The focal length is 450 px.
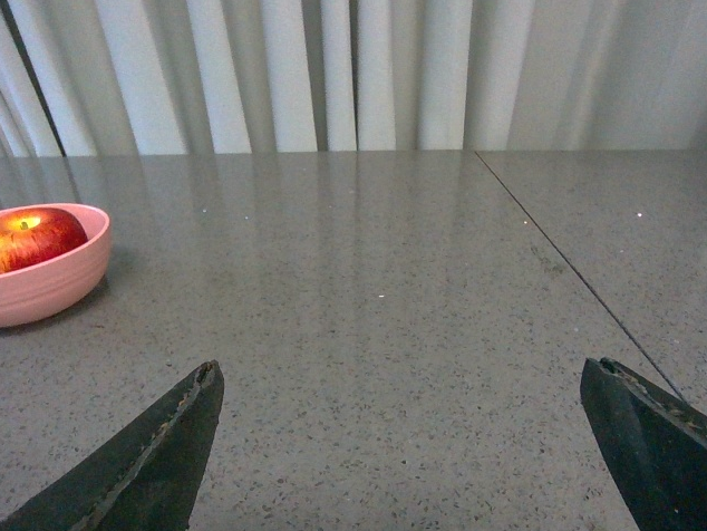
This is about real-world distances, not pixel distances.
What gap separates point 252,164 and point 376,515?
55.9 centimetres

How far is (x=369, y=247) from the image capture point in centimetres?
43.0

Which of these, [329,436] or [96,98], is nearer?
[329,436]

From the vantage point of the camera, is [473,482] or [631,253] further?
[631,253]

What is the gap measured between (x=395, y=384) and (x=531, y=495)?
0.307 ft

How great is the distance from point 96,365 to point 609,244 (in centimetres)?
44.9

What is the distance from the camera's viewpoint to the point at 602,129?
2.444 ft

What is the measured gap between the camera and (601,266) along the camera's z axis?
39.3cm

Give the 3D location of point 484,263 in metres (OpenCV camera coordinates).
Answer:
(0.118, -0.001, 0.399)

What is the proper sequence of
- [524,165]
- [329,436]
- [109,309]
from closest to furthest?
[329,436] < [109,309] < [524,165]

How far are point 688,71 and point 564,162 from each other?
10.06 inches

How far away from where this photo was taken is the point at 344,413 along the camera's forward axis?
0.251m

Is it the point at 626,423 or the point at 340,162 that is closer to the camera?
the point at 626,423

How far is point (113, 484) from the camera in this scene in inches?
2.48

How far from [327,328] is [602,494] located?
0.617ft

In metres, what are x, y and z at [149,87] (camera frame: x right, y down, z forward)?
(-0.317, -0.277, 0.688)

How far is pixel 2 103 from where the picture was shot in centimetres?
70.0

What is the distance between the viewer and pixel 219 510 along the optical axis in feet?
0.664

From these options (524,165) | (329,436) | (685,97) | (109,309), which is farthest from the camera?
(685,97)

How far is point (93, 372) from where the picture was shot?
282 millimetres

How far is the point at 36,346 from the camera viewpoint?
0.304m

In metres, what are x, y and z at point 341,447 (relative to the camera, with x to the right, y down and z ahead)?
(-0.006, 0.096, 0.231)

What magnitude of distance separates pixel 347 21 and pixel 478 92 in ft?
0.766
